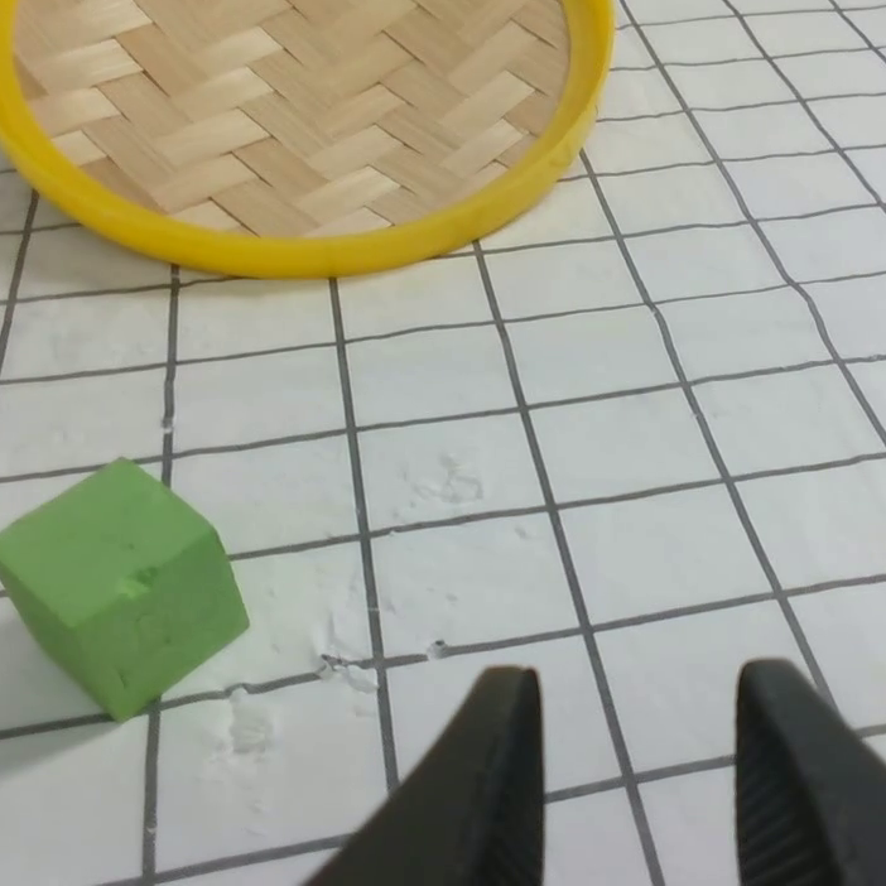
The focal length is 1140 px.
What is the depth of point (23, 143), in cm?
36.8
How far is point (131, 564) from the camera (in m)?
0.23
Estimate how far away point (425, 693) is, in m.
0.25
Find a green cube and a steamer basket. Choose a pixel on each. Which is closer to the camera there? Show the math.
Green cube: pixel (107, 562), depth ~ 23.2 cm
Steamer basket: pixel (282, 126), depth ~ 40.3 cm
Compare the depths: 23.2 < 40.3
Closer to the camera: green cube
